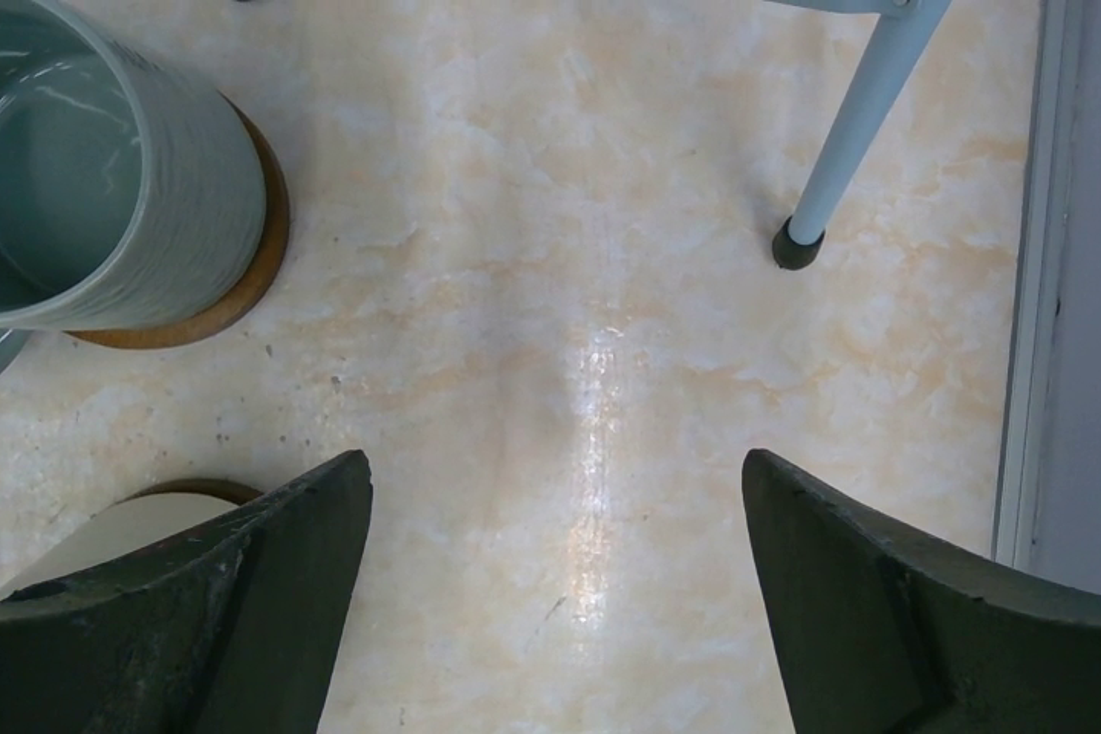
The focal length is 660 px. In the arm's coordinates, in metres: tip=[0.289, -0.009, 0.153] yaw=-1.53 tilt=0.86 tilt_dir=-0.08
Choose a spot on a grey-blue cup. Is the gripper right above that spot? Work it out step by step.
Grey-blue cup: at (94, 175)
Spot straight below the gripper: (518, 412)
Error right in the image ≈ -0.160 m
Error up in the image ≈ 0.092 m
Image right, in the arm's axes = (cos(yaw), sin(yaw)) = (cos(-1.53), sin(-1.53)) = (0.041, -0.999)
Image up, in the arm's axes = (-sin(yaw), cos(yaw)) = (0.999, 0.041)
Move = error right × image right + error up × image up = -0.160 × (0.041, -0.999) + 0.092 × (0.999, 0.041) = (0.085, 0.164) m
Goal = tip + move = (0.289, -0.009) + (0.085, 0.164) = (0.374, 0.155) m
Length of the move = √(0.085² + 0.164²) = 0.185 m
Lined up (within 0.02 m)? 0.185 ≥ 0.02, so no
